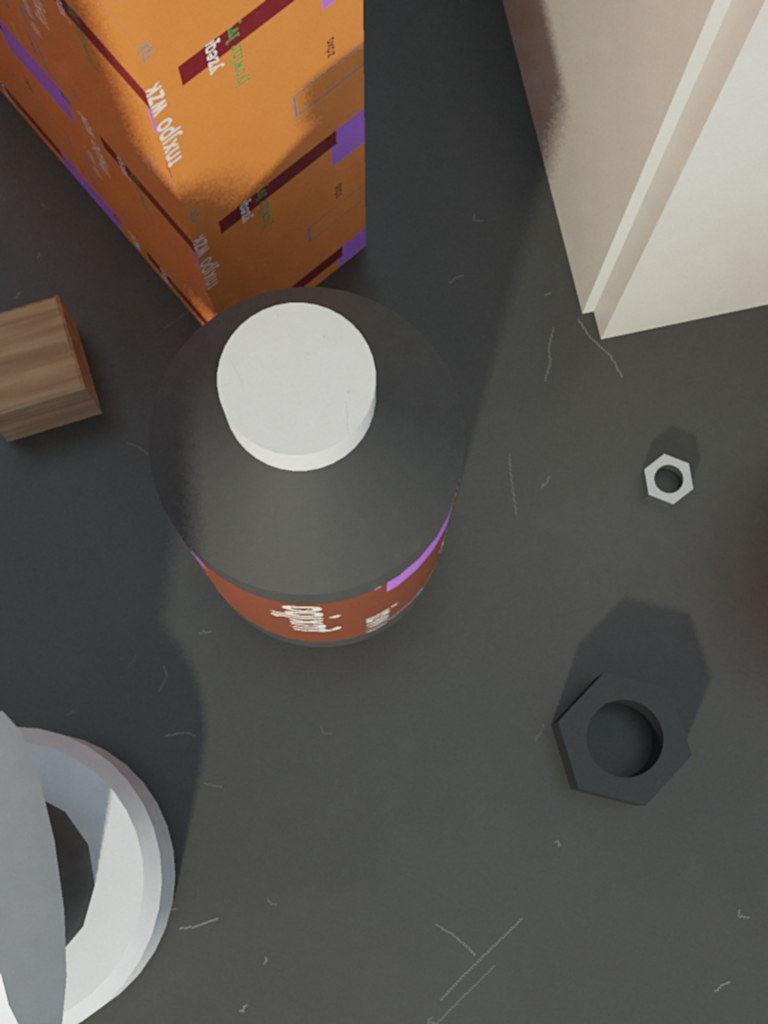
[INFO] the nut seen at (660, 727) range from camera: 41.3 centimetres
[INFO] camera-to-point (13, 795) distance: 27.2 centimetres
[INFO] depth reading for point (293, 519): 31.2 centimetres
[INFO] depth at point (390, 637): 43.3 centimetres
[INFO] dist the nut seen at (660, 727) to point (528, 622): 4.8 centimetres
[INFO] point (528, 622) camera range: 43.4 centimetres
